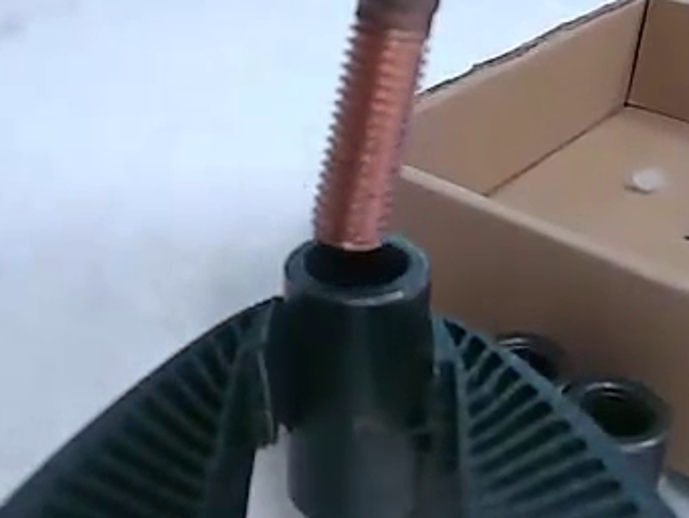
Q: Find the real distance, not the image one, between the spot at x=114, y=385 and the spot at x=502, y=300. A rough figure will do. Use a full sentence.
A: The distance of the spot at x=114, y=385 from the spot at x=502, y=300 is about 0.09 m.
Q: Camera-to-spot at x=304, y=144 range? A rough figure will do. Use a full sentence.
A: The z-distance from the camera to the spot at x=304, y=144 is 0.31 m.
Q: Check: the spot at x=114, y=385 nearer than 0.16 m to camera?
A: no
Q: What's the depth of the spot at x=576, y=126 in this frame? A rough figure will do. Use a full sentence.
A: The camera is separated from the spot at x=576, y=126 by 0.29 m.
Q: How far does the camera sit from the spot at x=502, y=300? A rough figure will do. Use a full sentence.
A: Seen from the camera, the spot at x=502, y=300 lies at a depth of 0.19 m.
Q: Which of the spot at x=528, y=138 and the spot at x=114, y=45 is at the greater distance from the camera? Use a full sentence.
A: Between the spot at x=528, y=138 and the spot at x=114, y=45, the one lying at greater depth is the spot at x=114, y=45.
